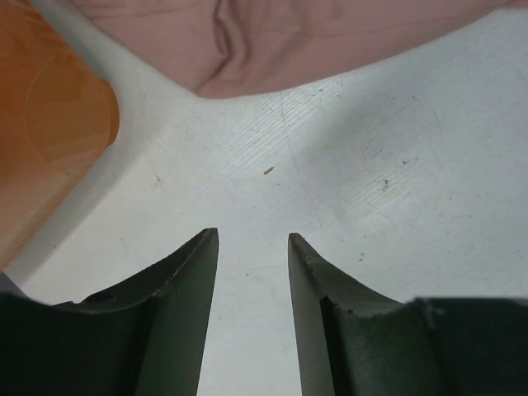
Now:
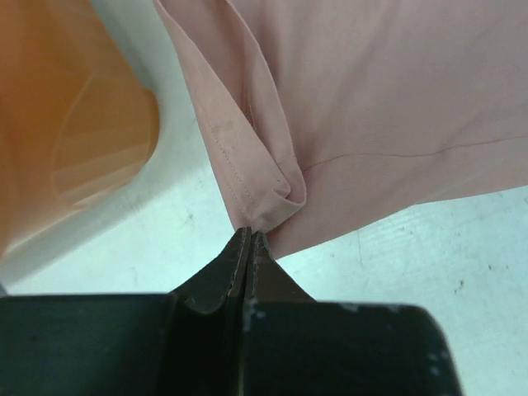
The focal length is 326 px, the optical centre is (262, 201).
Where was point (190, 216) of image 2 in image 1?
[158, 179]
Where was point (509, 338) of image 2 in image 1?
[437, 223]
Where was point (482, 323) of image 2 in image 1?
[413, 215]
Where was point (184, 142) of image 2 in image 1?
[140, 116]
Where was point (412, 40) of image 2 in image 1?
out of view
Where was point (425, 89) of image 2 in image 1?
[311, 26]
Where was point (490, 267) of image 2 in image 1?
[405, 163]
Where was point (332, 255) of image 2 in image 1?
[277, 184]
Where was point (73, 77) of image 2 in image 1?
[32, 62]
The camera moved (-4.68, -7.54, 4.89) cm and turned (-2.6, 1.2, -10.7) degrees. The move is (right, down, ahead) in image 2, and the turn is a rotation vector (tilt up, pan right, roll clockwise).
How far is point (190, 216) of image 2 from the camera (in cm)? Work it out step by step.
Match in image 1: (158, 179)
Lens distortion: small
Corrected for the turn = (158, 179) rotated by (2.6, -1.2, 10.7) degrees = (157, 144)
Disparity in y = 144 − 216 = -72 px
Pixels from centre = 144 − 201 = -57 px
Depth = (focal length × move down − pixels from centre × move ahead) ÷ disparity = (326 × (-7.54) − (-57) × 4.89) ÷ (-72) = (-2458.04 − (-278.73)) ÷ (-72) = -2179.31 ÷ (-72) = 30.3 cm
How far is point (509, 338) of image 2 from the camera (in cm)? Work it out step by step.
Match in image 1: (437, 223)
Lens distortion: small
Corrected for the turn = (437, 223) rotated by (2.6, -1.2, 10.7) degrees = (422, 239)
Disparity in y = 239 − 338 = -99 px
Pixels from centre = 239 − 201 = 38 px
Depth = (focal length × move down − pixels from centre × move ahead) ÷ disparity = (326 × (-7.54) − 38 × 4.89) ÷ (-99) = (-2458.04 − 185.82) ÷ (-99) = -2643.86 ÷ (-99) = 26.7 cm
